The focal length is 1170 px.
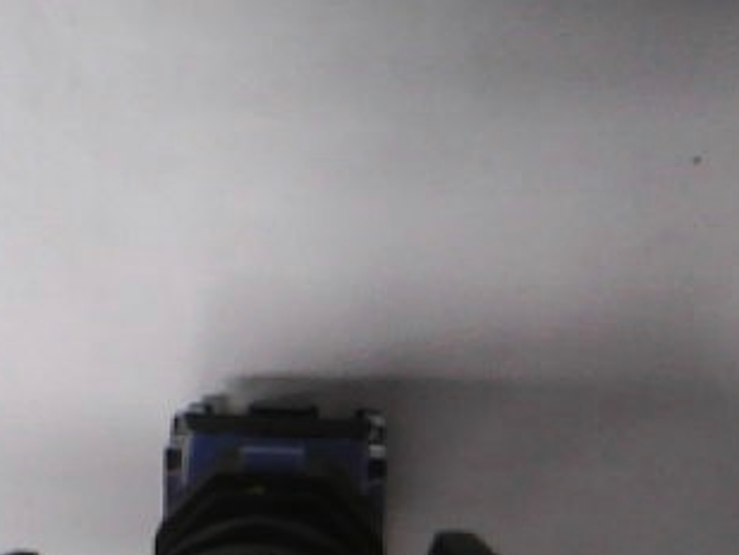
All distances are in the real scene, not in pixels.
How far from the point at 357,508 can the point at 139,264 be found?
0.06m

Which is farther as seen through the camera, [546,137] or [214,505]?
[546,137]

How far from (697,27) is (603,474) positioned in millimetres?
67

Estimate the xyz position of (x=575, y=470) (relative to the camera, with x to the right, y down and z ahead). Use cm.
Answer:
(3.1, 2.9, 18.4)

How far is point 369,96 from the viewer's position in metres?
0.18

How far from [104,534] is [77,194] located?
0.05 meters

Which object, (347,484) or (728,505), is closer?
(347,484)

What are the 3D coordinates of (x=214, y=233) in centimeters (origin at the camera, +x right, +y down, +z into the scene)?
(-2.4, -0.7, 17.8)

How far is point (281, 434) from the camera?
0.548ft

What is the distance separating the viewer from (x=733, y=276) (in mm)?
181

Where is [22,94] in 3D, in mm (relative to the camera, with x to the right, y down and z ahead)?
(-52, -28, 175)

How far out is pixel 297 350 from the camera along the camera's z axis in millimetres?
181

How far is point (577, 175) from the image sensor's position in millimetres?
178

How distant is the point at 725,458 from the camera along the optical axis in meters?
0.18

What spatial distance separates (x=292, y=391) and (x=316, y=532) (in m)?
0.05

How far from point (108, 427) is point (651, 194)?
8.9cm

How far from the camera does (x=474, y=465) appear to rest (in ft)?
0.60

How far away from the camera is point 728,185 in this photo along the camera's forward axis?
0.18 metres

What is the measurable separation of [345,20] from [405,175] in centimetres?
2.4

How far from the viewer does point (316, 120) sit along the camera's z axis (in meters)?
0.18

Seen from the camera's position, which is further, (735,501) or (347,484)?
(735,501)
